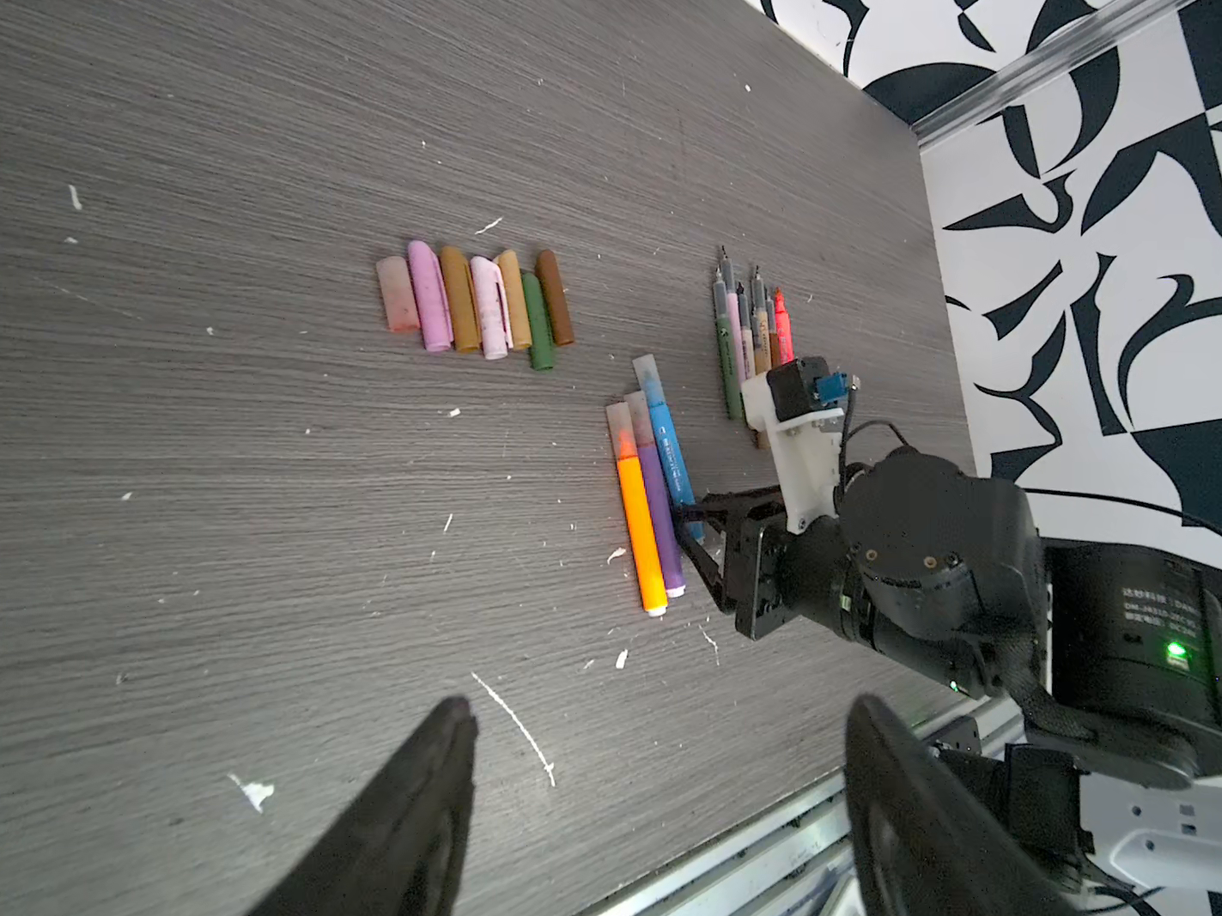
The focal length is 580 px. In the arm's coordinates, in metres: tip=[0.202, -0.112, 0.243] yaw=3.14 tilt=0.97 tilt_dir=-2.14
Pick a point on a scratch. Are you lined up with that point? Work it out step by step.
Scratch: at (528, 740)
Spot straight below the gripper: (337, 650)
Error right in the image ≈ 0.103 m
Error up in the image ≈ -0.050 m
Image right, in the arm's axes = (cos(yaw), sin(yaw)) = (cos(3.14), sin(3.14)) = (-1.000, 0.002)
Image up, in the arm's axes = (-sin(yaw), cos(yaw)) = (-0.002, -1.000)
Move = error right × image right + error up × image up = 0.103 × (-1.000, 0.002) + (-0.050) × (-0.002, -1.000) = (-0.103, 0.050) m
Goal = tip + move = (0.202, -0.112) + (-0.103, 0.050) = (0.099, -0.062) m
Length of the move = √((-0.103)² + 0.050²) = 0.114 m
Lined up (within 0.02 m)? 0.114 ≥ 0.02, so no
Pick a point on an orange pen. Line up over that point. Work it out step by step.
Orange pen: at (620, 421)
Spot straight below the gripper: (337, 650)
Error right in the image ≈ 0.153 m
Error up in the image ≈ 0.127 m
Image right, in the arm's axes = (cos(yaw), sin(yaw)) = (cos(3.14), sin(3.14)) = (-1.000, 0.002)
Image up, in the arm's axes = (-sin(yaw), cos(yaw)) = (-0.002, -1.000)
Move = error right × image right + error up × image up = 0.153 × (-1.000, 0.002) + 0.127 × (-0.002, -1.000) = (-0.153, -0.127) m
Goal = tip + move = (0.202, -0.112) + (-0.153, -0.127) = (0.049, -0.239) m
Length of the move = √((-0.153)² + (-0.127)²) = 0.199 m
Lined up before moving (within 0.02 m)? 0.199 ≥ 0.02, so no
